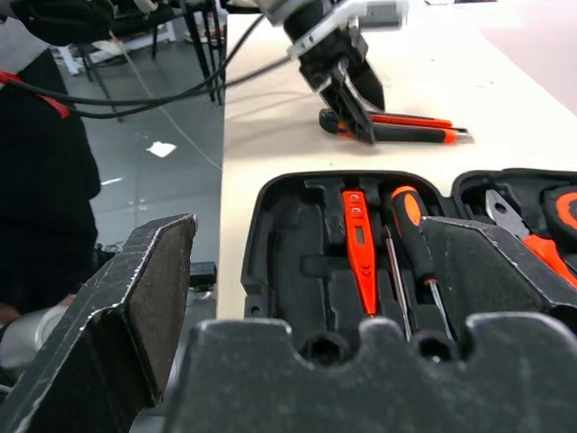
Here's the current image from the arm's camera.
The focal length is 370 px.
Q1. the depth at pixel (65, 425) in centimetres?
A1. Roughly 5.1 centimetres.

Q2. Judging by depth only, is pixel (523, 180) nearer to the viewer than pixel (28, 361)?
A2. Yes.

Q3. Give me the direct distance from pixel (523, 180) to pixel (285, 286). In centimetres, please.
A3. Roughly 20.5 centimetres.

